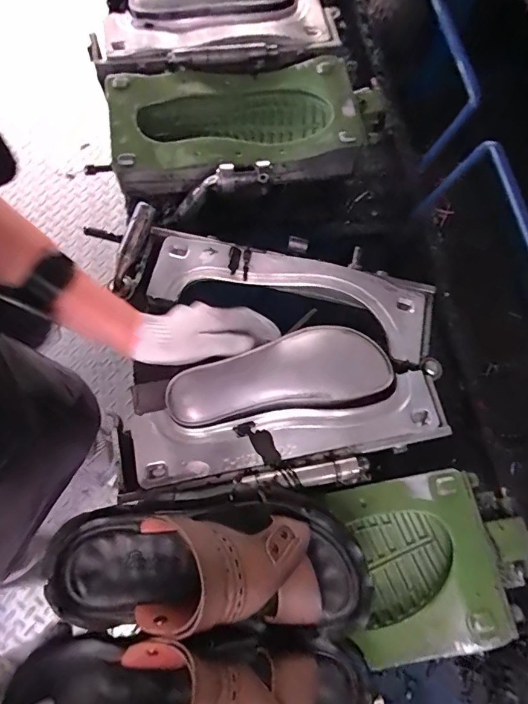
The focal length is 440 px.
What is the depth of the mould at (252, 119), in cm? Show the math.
Edges: (109, 125), (357, 103)
Physical span ≈ 35.6 cm
Apparent span = √((357 - 109)² + (125 - 103)²) = 249 px
Depth = focal length · physical span / apparent span = 440 · 35.6 / 249 = 62.9 cm
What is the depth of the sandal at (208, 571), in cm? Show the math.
Edges: (44, 567), (366, 563)
Physical span ≈ 29.3 cm
Apparent span = √((366 - 44)² + (567 - 563)²) = 322 px
Depth = focal length · physical span / apparent span = 440 · 29.3 / 322 = 40.0 cm
